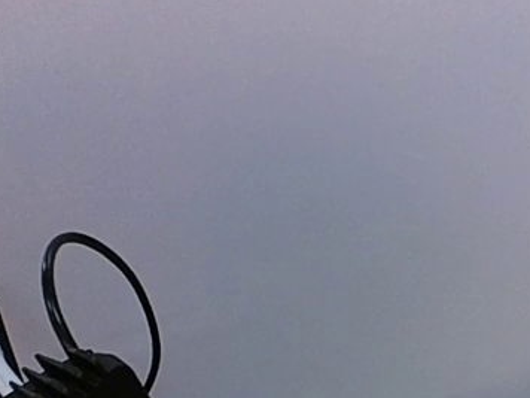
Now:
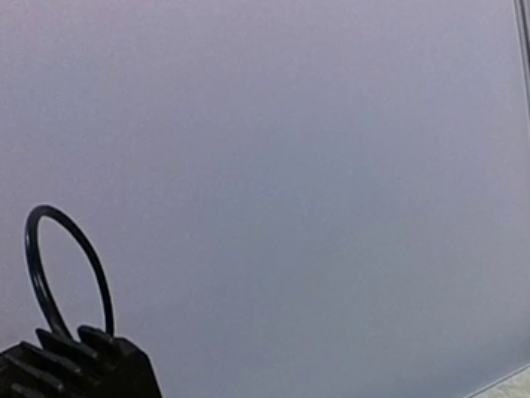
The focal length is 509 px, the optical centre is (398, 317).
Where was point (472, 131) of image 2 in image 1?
[514, 176]
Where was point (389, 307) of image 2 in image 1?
[430, 345]
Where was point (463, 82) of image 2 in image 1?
[506, 128]
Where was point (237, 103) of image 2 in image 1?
[290, 144]
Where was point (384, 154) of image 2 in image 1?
[429, 197]
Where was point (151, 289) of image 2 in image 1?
[202, 318]
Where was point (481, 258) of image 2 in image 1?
[520, 299]
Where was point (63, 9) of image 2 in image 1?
[125, 47]
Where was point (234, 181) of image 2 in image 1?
[286, 218]
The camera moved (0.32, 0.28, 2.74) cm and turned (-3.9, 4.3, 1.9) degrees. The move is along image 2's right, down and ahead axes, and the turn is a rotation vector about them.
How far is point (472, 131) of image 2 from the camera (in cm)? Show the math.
Match in image 1: (514, 176)
Lens distortion: too large to triangulate
Depth ≈ 67.5 cm
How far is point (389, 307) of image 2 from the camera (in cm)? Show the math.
Match in image 1: (430, 345)
Lens distortion: small
Without the rotation = (430, 345) rotated by (3.9, -4.3, -1.9) degrees = (392, 310)
Disparity in x = 392 − 389 = 3 px, too small to triangulate
Depth ≈ 70.7 cm
